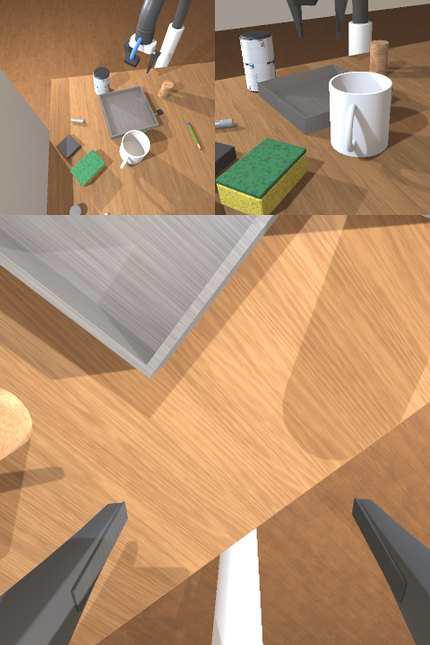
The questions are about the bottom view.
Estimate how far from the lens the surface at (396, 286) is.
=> 15.1 cm
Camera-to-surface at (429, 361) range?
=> 16.3 cm
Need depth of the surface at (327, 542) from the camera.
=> 116.3 cm
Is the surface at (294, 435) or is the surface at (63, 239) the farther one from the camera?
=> the surface at (294, 435)
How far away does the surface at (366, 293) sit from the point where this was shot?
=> 15.3 cm
